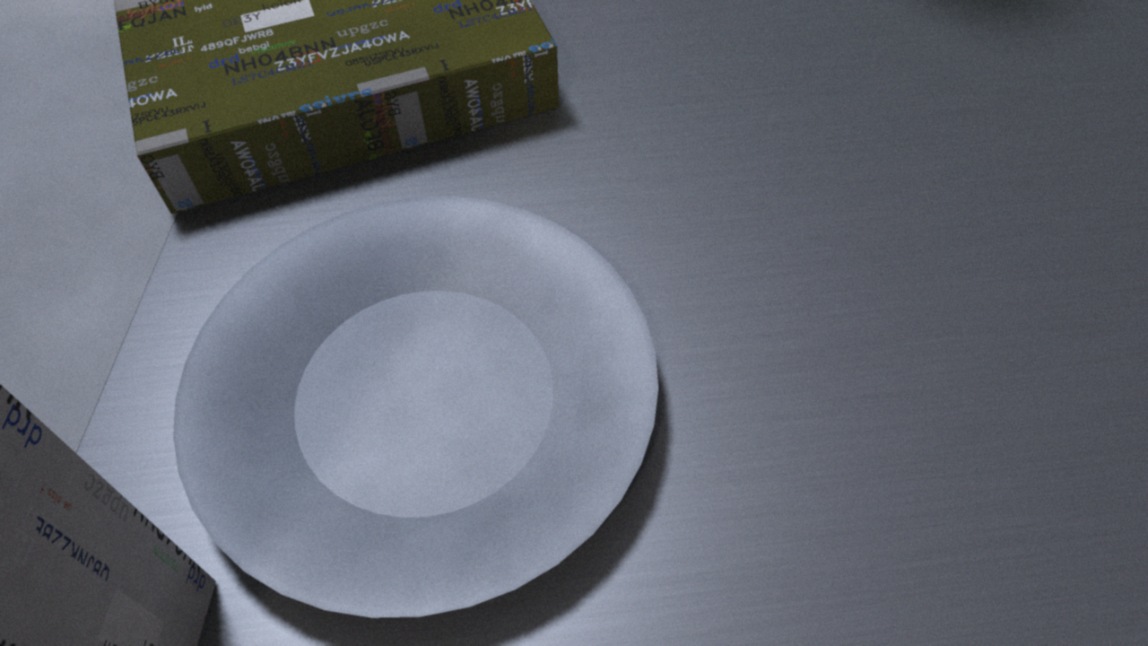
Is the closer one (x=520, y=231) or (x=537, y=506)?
(x=537, y=506)

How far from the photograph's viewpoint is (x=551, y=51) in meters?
0.335

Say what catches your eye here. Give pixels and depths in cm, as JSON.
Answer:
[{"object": "plate", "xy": [415, 406], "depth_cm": 27.9}]

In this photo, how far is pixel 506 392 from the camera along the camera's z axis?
11.09 inches

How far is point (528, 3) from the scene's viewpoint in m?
0.347

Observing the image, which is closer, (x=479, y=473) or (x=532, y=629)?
(x=532, y=629)

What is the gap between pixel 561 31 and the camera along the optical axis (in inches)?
15.23

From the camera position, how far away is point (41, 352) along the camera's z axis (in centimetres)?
29.7

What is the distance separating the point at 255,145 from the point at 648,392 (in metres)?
0.170

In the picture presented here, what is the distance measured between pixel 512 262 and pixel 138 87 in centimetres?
15.3

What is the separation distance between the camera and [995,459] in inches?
10.67

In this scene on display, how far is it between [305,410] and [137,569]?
0.257ft

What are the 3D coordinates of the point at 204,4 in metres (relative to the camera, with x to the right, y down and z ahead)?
(-0.146, -0.126, 0.349)

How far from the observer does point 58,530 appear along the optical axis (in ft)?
0.585

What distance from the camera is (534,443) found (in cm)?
27.1

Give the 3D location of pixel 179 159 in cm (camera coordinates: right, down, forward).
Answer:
(-13.9, -5.8, 31.1)

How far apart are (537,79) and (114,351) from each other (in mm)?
180

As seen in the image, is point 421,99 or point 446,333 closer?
point 446,333
